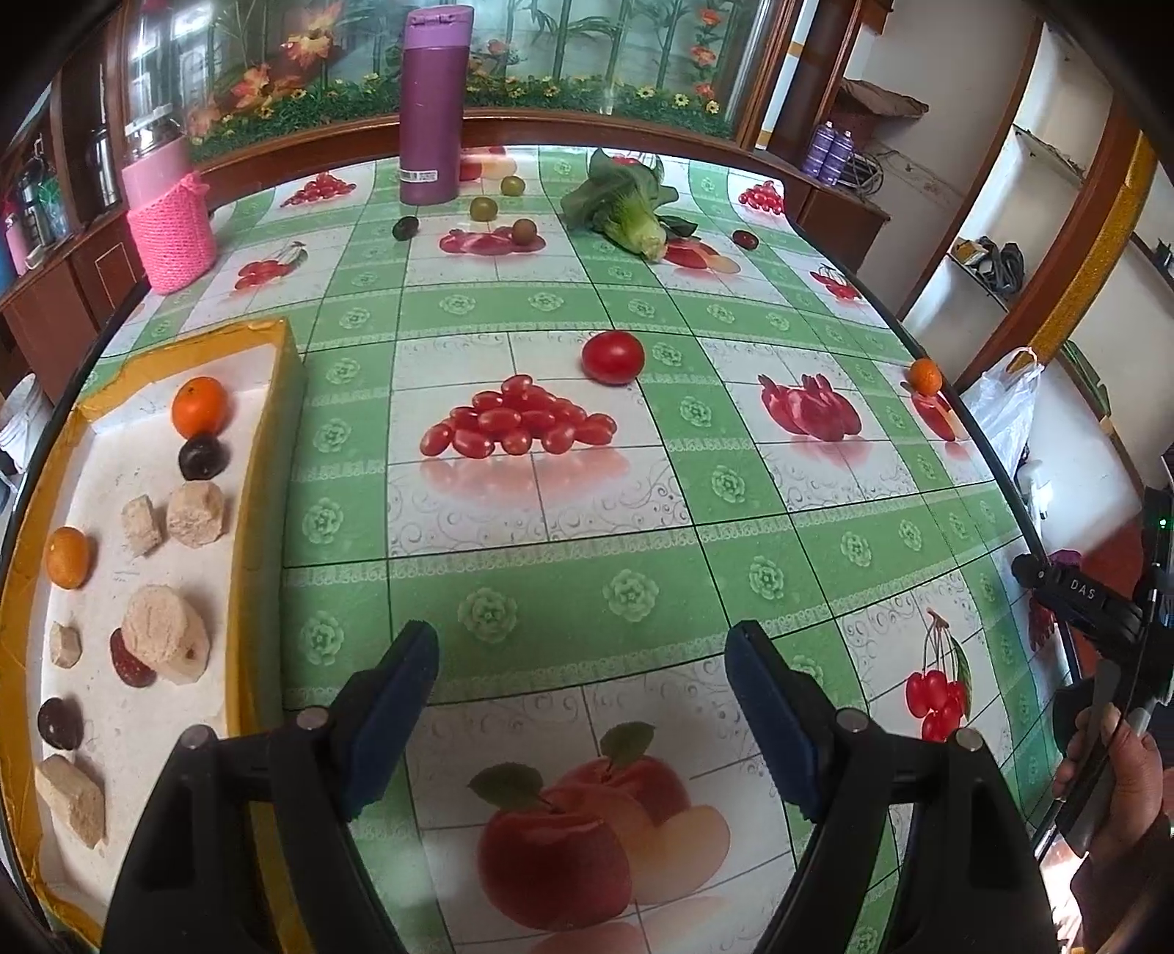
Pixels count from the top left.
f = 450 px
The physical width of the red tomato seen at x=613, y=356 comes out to three centimetres.
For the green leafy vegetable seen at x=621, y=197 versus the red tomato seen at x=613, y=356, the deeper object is the green leafy vegetable.
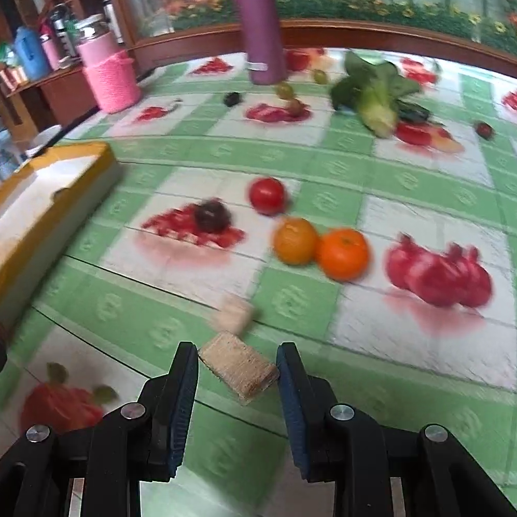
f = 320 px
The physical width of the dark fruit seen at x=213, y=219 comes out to three centimetres.
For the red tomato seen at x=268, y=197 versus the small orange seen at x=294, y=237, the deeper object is the red tomato.
